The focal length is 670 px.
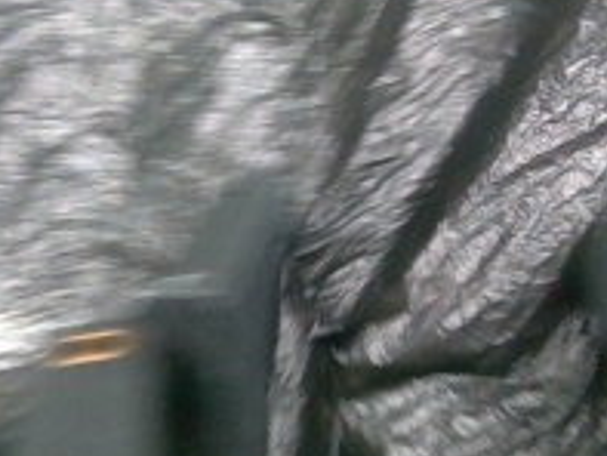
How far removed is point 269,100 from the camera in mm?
133

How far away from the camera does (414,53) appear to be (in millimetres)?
133

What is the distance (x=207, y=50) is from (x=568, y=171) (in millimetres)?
79

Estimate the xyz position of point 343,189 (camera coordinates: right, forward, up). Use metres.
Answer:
(0.007, 0.116, 0.007)

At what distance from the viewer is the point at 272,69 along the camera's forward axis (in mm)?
139

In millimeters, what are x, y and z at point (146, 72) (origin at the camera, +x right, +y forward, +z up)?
(-32, 142, 33)

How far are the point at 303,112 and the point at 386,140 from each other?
19mm

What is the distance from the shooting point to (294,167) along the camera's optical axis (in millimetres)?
122

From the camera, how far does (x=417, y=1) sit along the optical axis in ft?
0.473

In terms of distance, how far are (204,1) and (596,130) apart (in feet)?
0.302

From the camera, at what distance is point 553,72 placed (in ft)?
0.416

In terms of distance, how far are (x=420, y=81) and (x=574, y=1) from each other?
0.043 meters

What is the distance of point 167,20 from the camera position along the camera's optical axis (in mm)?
152

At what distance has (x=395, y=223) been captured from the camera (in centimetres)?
11.1

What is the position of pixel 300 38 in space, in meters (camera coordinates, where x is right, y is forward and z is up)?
(0.000, 0.144, 0.041)

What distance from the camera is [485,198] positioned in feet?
0.365

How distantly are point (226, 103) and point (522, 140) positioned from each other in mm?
58
